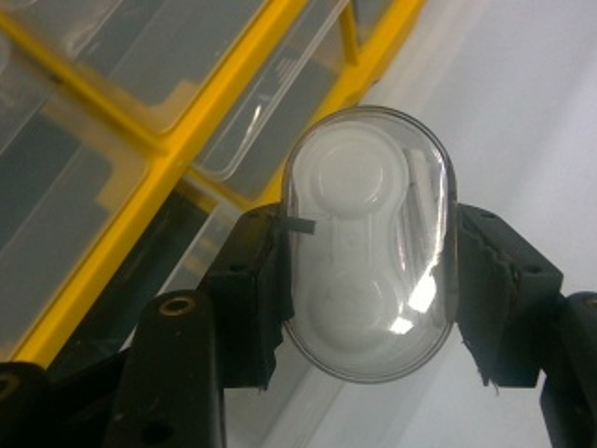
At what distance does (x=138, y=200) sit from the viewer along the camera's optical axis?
0.156 metres

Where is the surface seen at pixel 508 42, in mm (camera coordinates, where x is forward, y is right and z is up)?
(266, 144, 125)

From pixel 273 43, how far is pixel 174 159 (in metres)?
0.064

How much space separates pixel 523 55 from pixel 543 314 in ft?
0.850

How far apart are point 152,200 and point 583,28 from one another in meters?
0.292

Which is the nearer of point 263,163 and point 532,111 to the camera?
point 263,163

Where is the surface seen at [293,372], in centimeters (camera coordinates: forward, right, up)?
(24.4, -0.2, -8.9)

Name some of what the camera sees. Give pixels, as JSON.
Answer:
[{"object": "small clear case", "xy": [366, 243]}]

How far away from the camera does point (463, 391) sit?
22.1 cm

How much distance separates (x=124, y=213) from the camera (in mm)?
155

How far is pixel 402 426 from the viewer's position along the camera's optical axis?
8.79 inches

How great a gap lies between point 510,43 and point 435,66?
0.172ft

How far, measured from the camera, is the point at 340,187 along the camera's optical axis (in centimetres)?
7.9

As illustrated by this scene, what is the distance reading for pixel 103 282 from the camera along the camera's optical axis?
159mm

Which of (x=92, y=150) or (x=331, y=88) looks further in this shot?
(x=331, y=88)

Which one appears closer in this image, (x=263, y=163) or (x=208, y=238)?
(x=208, y=238)

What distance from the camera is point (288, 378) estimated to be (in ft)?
0.800

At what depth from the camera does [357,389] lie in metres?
0.233
